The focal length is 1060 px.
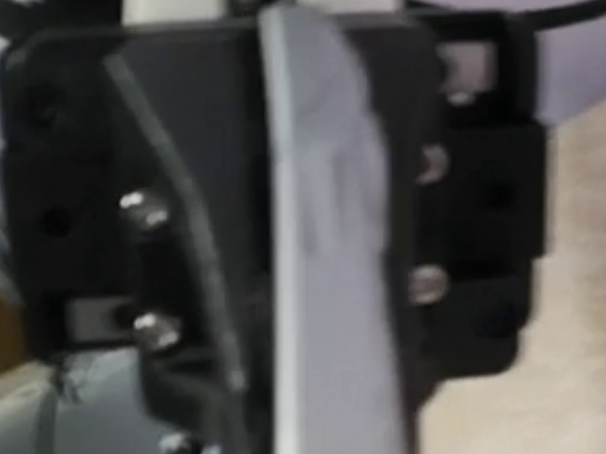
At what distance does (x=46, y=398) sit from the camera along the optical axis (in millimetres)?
853

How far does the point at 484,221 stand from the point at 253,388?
10.2 cm

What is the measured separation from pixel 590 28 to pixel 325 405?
654 mm

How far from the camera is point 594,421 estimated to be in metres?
0.44

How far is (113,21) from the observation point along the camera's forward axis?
247 millimetres

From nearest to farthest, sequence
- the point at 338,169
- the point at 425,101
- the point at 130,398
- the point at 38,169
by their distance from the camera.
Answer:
the point at 338,169 → the point at 425,101 → the point at 38,169 → the point at 130,398

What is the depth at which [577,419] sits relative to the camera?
446 mm

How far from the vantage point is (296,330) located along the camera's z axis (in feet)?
0.25

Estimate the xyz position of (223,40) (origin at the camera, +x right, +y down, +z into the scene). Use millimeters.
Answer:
(-13, -30, 168)

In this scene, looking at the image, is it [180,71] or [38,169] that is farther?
[38,169]

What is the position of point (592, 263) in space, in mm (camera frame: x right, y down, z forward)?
(148, 19, 531)

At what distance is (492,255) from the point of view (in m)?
0.21

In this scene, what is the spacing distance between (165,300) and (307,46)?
7.3 cm

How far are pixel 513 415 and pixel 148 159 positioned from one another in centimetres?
35.8

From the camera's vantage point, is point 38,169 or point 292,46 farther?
point 38,169

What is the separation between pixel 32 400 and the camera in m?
0.86

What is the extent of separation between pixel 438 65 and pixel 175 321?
59 mm

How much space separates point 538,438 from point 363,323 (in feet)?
1.30

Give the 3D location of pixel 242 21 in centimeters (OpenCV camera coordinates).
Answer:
(-1.1, -3.6, 18.2)

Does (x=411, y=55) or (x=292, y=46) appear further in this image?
(x=411, y=55)

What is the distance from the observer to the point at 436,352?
194 mm

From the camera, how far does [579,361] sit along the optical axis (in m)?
0.48

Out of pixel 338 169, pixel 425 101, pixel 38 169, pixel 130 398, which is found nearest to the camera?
pixel 338 169
